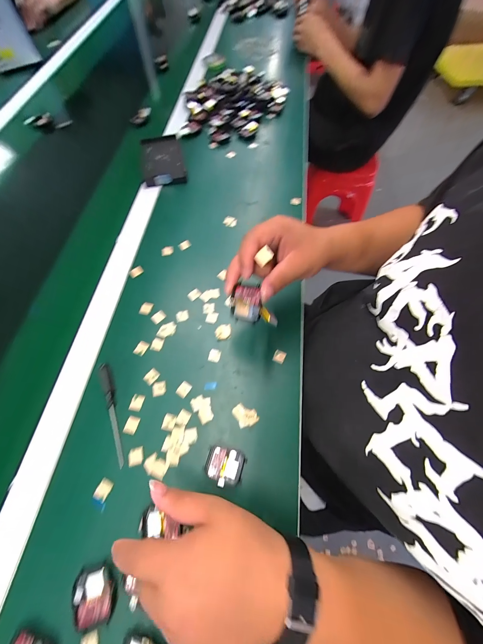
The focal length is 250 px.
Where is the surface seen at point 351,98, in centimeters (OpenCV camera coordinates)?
(32.9, -67.0, 76.1)

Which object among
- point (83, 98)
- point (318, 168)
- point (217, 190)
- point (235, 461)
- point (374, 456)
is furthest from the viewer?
point (83, 98)

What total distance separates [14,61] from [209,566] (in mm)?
1225

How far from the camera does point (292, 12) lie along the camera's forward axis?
0.872 metres

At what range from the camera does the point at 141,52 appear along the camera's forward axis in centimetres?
132.8

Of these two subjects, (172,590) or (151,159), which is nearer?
(172,590)

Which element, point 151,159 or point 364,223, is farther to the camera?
point 151,159

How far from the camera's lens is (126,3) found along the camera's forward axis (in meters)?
1.106

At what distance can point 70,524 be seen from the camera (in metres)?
0.289

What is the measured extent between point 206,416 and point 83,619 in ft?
0.712

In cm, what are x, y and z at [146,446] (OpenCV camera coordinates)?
(-12.1, 15.8, 32.3)

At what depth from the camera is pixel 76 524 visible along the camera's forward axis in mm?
289

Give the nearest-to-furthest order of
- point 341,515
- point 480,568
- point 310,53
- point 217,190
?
point 480,568 < point 341,515 < point 217,190 < point 310,53

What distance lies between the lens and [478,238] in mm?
199

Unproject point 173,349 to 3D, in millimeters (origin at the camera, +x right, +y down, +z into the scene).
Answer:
(-100, 41, 378)

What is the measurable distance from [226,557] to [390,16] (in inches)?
43.36

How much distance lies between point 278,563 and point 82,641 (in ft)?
0.753

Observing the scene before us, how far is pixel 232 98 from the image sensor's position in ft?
2.082

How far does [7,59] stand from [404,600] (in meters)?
1.354

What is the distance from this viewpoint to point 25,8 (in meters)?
0.882

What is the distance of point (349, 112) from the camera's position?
0.797 m

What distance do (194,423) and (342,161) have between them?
43.15 inches

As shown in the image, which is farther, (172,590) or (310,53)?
(310,53)
